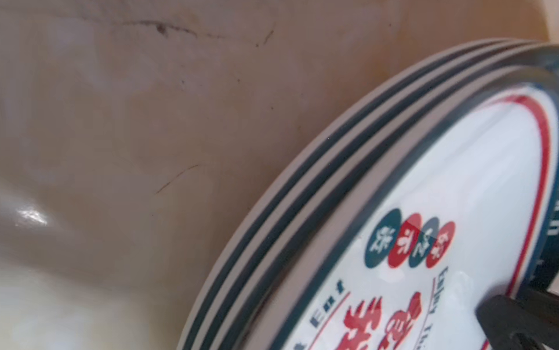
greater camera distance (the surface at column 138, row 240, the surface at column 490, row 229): surface at column 490, row 229
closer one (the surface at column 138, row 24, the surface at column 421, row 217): surface at column 138, row 24
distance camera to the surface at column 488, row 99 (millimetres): 106
